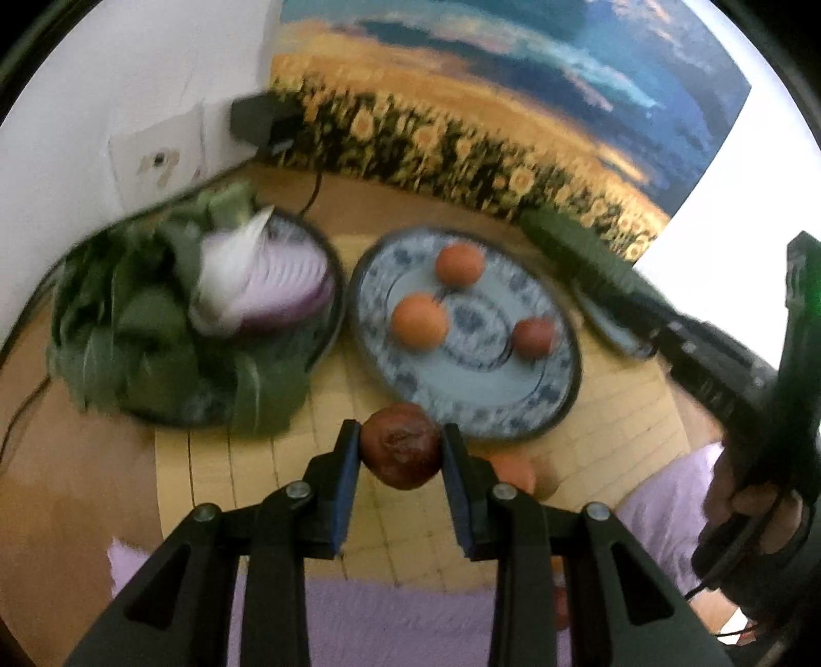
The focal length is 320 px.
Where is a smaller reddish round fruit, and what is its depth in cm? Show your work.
Pixel: (534, 336)
Endpoints: (528, 318), (541, 358)
Span in pixels = sqrt((541 - 528)^2 + (358 - 318)^2) = 42 px
Actual span: about 2.8 cm
Depth = focal length * actual span / span in pixels = 320 * 2.8 / 42 = 21.3 cm
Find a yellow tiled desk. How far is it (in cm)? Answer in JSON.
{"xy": [616, 411], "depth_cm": 22.2}
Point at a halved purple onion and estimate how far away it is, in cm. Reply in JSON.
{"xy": [267, 288], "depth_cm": 13.3}
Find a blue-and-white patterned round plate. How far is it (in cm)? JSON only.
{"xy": [544, 406], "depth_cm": 19.2}
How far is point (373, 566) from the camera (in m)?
0.13
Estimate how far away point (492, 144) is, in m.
0.25
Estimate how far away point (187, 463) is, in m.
0.13
